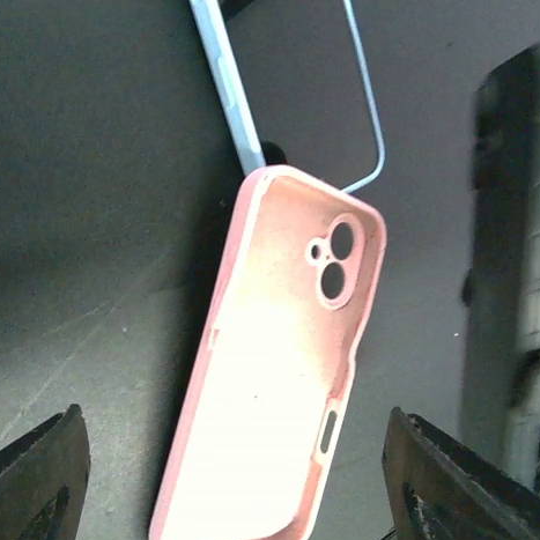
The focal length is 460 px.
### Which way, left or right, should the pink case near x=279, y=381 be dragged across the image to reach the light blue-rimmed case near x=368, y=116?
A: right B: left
A

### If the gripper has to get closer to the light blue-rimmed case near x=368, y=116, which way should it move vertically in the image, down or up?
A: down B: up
B

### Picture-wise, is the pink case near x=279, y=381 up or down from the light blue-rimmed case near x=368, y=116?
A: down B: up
A

